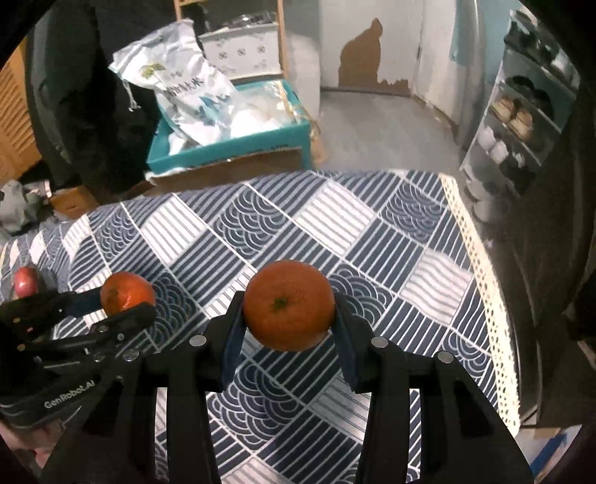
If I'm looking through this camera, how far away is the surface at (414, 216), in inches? Looks like 10.2 inches.
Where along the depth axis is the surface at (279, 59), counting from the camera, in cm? About 50.4 centimetres from the camera.
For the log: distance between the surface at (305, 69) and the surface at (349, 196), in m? roughly 0.863 metres
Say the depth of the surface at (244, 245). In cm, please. It's 26.2 centimetres away.
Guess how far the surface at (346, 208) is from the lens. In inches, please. I'd say 10.6 inches.
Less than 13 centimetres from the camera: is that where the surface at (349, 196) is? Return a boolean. False
